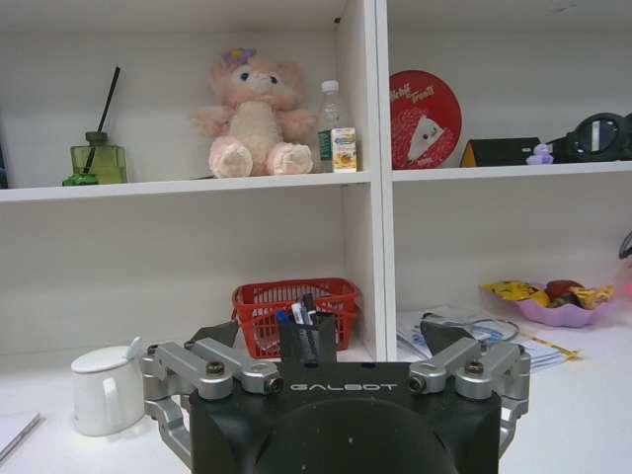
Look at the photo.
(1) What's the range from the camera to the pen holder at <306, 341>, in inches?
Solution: Estimated at 24 inches.
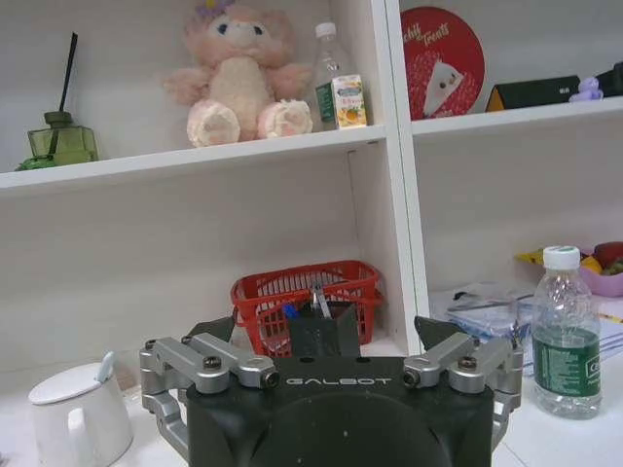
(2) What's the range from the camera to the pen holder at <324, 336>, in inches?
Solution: Estimated at 19 inches.
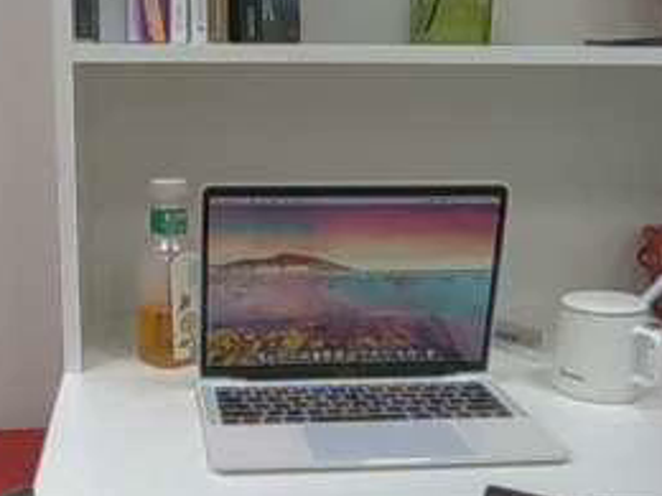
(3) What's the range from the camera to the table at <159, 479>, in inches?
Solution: Estimated at 32 inches.
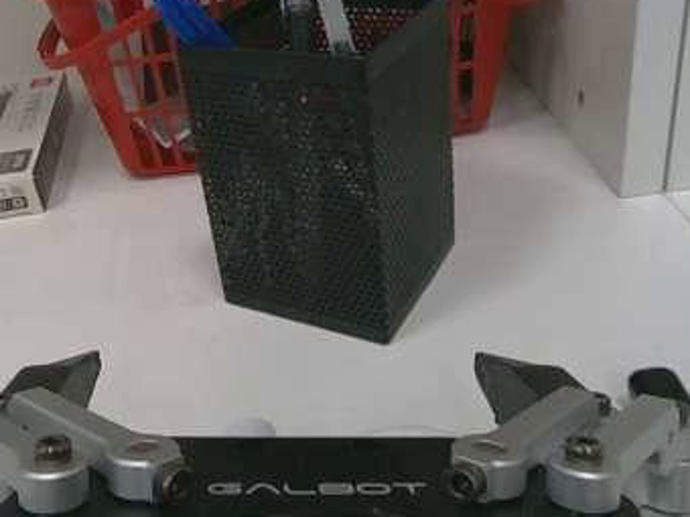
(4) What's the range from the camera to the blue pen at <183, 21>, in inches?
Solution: Estimated at 10 inches.
